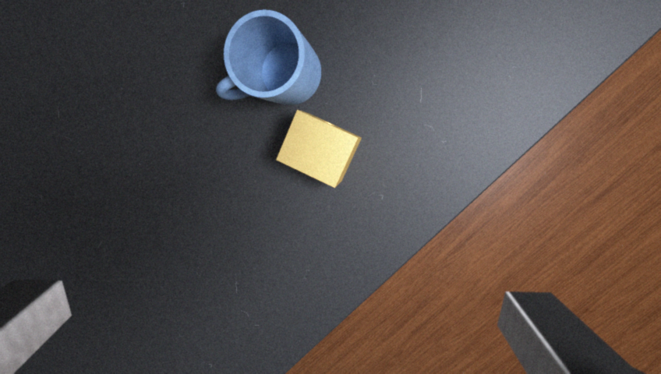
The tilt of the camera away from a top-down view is 12 deg.
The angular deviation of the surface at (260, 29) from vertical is 0 deg.
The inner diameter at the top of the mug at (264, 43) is 61 millimeters.
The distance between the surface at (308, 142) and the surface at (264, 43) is 111 millimeters.
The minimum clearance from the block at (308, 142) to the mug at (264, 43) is 13 millimeters.
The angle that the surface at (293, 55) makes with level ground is 0 deg.
